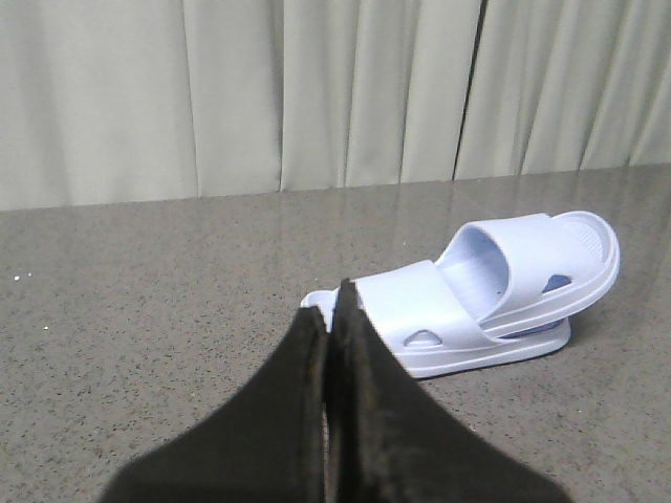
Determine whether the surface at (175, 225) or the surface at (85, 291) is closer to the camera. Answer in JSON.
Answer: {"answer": "surface at (85, 291)"}
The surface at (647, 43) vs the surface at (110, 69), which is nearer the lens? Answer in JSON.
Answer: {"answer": "surface at (110, 69)"}
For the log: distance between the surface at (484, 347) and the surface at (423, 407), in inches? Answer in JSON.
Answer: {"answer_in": 13.9}
